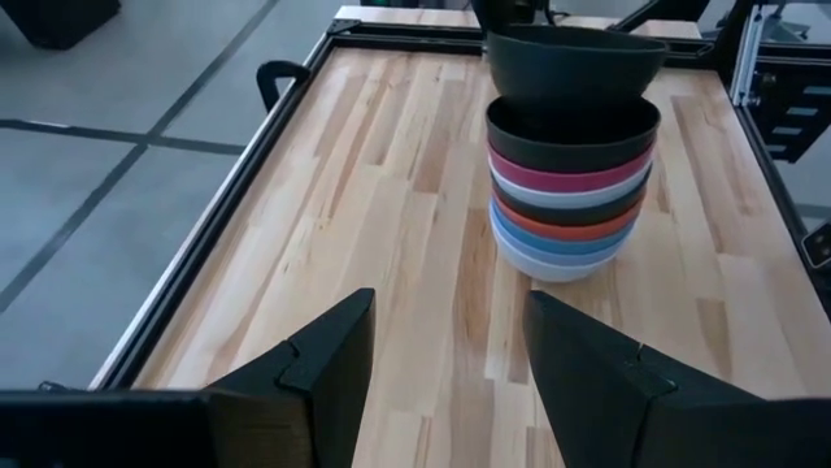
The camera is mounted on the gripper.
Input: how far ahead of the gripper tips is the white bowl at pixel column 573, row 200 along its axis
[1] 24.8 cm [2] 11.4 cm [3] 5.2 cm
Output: [1]
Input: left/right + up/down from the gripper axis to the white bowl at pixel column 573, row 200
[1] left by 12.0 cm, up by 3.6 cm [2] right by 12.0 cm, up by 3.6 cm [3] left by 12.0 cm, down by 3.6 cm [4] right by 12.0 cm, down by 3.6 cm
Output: [4]
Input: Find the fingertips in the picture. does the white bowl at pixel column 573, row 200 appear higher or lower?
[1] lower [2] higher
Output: [2]
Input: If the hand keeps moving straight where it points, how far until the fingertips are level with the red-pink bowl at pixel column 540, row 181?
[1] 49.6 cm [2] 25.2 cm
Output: [2]
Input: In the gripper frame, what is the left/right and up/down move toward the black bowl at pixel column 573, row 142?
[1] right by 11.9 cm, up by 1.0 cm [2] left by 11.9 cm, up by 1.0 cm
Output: [1]
